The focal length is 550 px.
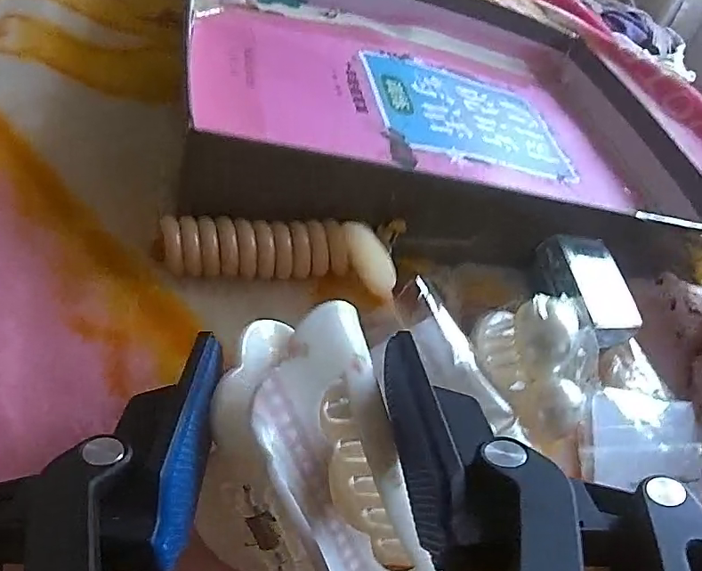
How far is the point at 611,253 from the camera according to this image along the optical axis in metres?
0.23

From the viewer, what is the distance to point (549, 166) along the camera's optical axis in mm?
287

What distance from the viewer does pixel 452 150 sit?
0.836 feet

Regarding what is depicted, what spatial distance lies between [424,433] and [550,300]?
87mm

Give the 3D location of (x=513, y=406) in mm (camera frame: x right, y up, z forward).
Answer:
(46, -35, 148)

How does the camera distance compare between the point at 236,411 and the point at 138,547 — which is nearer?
the point at 138,547

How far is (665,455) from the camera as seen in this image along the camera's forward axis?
0.16 meters

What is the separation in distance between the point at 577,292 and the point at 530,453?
125 millimetres

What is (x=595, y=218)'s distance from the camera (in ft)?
0.66

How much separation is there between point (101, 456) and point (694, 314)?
243mm

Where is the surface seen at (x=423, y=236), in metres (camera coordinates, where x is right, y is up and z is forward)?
(0.025, 0.017, 0.190)

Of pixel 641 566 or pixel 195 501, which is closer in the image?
pixel 641 566

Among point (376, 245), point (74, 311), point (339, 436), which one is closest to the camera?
point (339, 436)

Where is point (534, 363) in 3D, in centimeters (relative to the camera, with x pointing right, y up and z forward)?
(5.3, -2.3, 15.2)

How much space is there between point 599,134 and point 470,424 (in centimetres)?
33.6

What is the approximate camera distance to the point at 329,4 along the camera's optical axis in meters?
0.33

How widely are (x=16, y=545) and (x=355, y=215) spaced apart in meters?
0.14

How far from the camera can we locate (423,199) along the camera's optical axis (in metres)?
0.17

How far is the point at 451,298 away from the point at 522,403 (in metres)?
0.05

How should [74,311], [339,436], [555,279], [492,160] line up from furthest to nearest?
1. [492,160]
2. [555,279]
3. [74,311]
4. [339,436]

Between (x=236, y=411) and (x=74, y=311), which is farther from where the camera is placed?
(x=74, y=311)

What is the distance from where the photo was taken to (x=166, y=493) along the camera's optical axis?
0.07 metres

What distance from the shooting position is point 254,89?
23.1 cm
